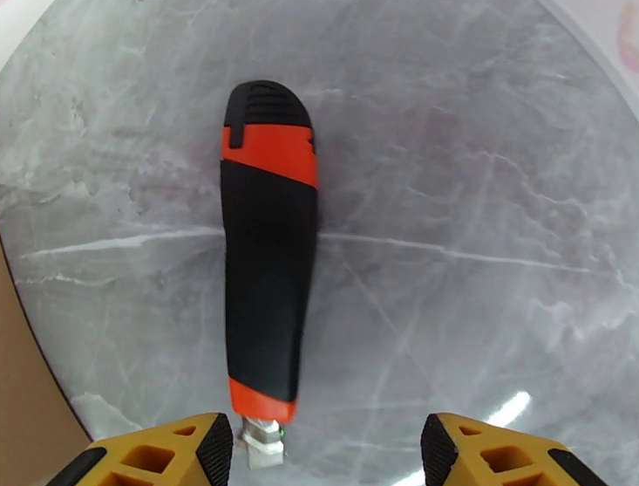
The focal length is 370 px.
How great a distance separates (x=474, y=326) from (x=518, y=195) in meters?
0.06

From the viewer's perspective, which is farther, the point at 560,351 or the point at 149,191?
the point at 149,191

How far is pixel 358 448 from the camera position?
15.0cm

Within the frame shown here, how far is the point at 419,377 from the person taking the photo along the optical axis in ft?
0.49

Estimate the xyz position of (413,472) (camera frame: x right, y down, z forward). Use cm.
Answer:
(4.5, 11.0, 14.6)

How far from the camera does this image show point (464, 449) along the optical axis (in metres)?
0.06

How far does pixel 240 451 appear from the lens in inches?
6.24

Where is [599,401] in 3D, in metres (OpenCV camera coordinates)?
(0.147, 0.083, 0.132)

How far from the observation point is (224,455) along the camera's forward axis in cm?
7.8

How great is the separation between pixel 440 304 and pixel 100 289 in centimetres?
17.3

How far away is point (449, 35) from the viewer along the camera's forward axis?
0.497ft

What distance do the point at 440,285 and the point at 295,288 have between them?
0.06 meters

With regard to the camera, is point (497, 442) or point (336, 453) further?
point (336, 453)

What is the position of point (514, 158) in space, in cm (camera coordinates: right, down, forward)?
(8.8, -3.9, 14.6)

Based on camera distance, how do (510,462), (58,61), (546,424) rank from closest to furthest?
(510,462) → (546,424) → (58,61)

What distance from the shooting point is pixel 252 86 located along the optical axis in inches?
5.50

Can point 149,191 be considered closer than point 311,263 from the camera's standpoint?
No

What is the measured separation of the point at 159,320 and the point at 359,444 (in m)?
0.11

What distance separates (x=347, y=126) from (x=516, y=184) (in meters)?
0.08

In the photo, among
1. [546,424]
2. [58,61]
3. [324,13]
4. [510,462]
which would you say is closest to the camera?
[510,462]

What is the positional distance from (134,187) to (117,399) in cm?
11.9

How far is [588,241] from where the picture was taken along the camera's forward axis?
0.14 metres

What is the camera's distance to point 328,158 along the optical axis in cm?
15.7
